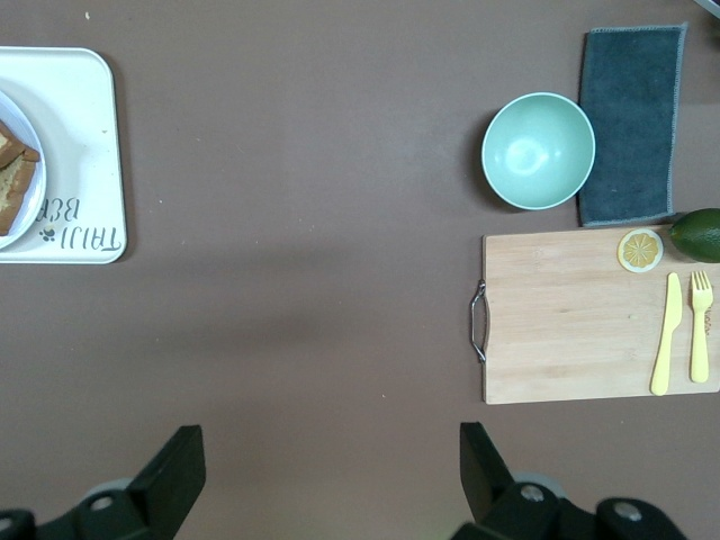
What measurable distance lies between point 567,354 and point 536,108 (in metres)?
0.33

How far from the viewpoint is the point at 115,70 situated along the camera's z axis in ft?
1.76

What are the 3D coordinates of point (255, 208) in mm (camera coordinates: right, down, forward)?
(-139, -82, 566)

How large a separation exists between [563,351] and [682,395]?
0.629 ft

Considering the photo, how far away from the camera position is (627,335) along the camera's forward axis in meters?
0.58

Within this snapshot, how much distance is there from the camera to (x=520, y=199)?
1.748 feet

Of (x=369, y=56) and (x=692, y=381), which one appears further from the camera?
(x=692, y=381)

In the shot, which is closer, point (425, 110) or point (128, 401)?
point (425, 110)

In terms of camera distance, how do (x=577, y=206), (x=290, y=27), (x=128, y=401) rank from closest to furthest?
(x=290, y=27) < (x=577, y=206) < (x=128, y=401)

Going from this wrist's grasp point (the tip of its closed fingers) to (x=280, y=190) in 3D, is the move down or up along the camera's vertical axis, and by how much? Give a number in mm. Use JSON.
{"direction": "up", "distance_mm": 164}

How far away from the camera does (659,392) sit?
23.44 inches

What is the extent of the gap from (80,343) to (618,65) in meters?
0.79

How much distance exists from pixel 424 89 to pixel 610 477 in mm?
607

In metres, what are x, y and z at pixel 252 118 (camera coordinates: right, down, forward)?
(-0.138, -0.193, 0.546)

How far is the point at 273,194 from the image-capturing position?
0.56 m

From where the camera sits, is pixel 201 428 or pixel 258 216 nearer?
pixel 258 216

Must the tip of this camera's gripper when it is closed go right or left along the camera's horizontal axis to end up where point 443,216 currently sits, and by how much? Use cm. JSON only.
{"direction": "right", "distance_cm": 11.6}

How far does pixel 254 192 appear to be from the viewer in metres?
0.56

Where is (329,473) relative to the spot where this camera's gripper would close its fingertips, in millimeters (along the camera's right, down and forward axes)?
(-38, 234, 468)

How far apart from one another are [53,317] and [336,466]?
447 millimetres

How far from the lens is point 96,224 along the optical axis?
568 mm

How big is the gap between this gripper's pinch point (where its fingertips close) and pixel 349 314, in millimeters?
426

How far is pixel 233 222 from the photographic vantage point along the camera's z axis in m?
0.57

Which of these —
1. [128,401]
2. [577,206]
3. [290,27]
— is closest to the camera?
[290,27]

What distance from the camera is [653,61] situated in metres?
0.53

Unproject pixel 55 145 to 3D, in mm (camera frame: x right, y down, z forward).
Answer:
(-394, -162, 553)

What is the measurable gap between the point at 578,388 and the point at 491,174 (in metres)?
0.32
